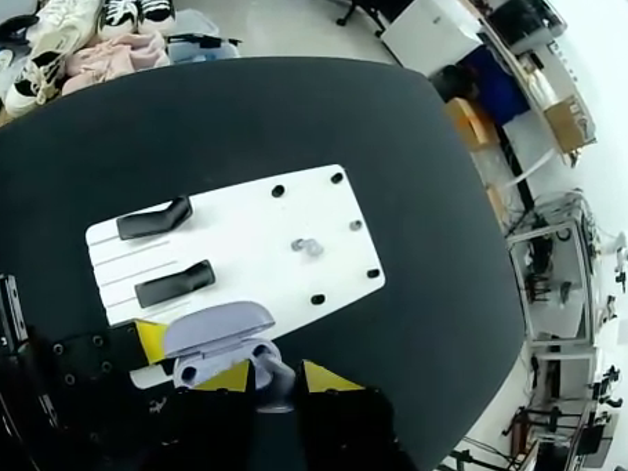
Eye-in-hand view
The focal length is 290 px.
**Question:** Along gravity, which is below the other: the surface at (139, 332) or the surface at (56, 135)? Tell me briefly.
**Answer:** Of the surface at (139, 332) and the surface at (56, 135), the surface at (56, 135) is lower.

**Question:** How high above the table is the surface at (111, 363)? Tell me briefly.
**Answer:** Relative to the table, the height of the surface at (111, 363) is 152 millimetres.

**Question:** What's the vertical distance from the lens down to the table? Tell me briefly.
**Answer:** The camera is 283 millimetres above the table.

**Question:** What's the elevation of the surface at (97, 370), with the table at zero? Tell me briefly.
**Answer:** The surface at (97, 370) is 152 millimetres above the table.

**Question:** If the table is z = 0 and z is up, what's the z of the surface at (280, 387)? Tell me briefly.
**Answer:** The surface at (280, 387) is 175 millimetres above the table.

